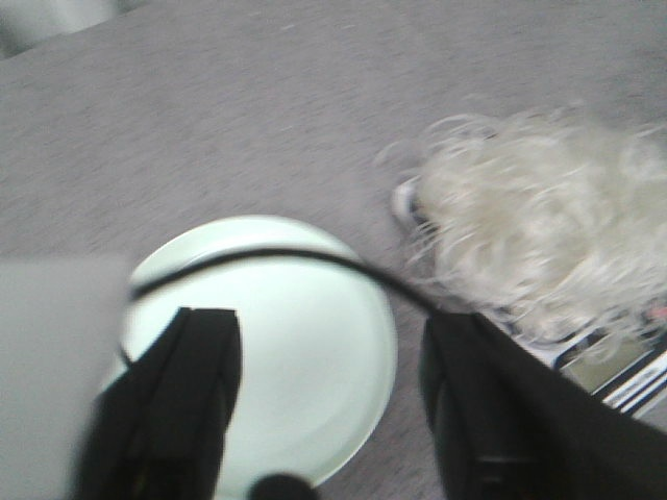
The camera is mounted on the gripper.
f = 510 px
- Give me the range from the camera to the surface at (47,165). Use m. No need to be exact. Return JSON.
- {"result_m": 0.41}
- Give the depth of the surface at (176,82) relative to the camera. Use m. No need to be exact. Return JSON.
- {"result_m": 0.45}
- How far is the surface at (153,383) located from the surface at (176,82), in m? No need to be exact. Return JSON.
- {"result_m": 0.41}
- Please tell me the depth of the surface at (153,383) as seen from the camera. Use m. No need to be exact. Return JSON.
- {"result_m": 0.09}
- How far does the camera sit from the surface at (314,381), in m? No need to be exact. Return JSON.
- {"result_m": 0.33}
